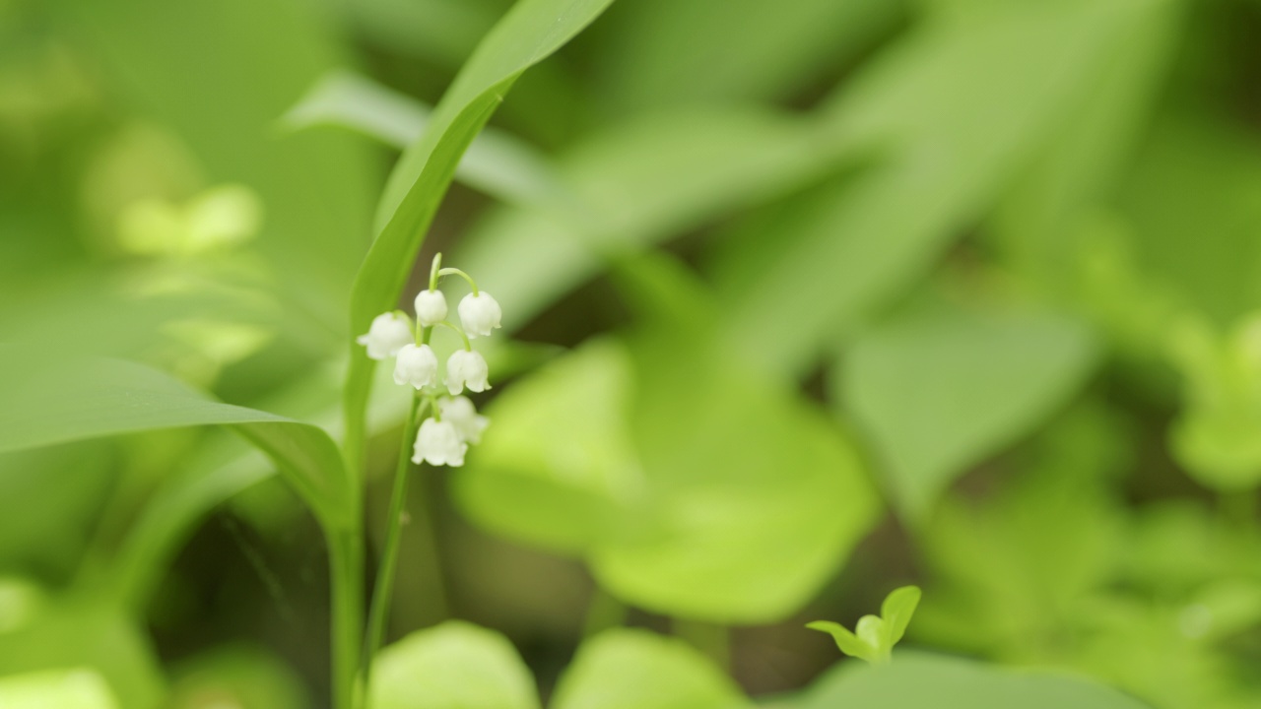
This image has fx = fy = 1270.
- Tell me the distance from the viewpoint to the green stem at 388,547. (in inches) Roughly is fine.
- 6 inches
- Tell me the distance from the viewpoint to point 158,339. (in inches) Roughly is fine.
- 9 inches
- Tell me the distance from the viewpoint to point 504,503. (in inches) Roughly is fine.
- 9 inches
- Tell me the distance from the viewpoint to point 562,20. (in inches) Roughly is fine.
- 5 inches
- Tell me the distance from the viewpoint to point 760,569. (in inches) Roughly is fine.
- 9 inches
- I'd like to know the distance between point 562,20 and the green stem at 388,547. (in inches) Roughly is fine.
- 3 inches
